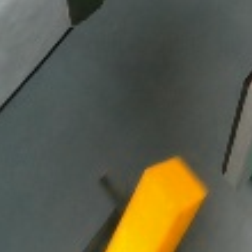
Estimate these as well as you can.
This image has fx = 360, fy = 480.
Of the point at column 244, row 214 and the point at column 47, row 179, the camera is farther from the point at column 47, row 179.
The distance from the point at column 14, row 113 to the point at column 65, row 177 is 9.3 centimeters.
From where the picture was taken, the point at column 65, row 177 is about 39.3 centimeters away.
